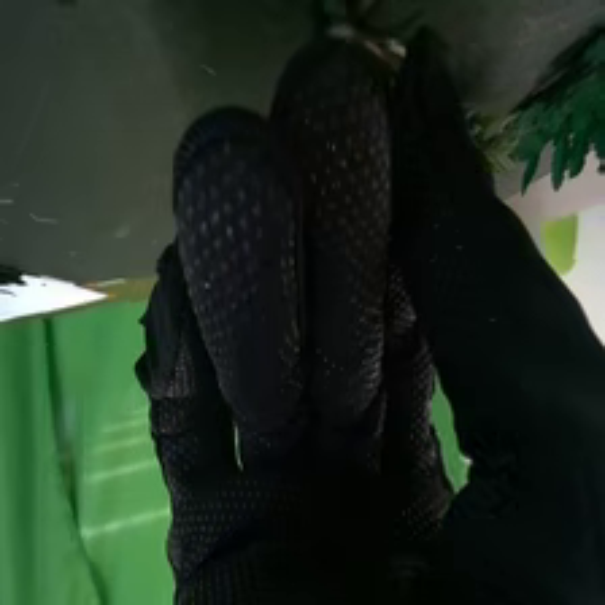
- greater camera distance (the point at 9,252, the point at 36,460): the point at 36,460
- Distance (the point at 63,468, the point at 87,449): 8.9 centimetres
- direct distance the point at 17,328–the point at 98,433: 36.5 centimetres
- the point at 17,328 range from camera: 113.8 centimetres
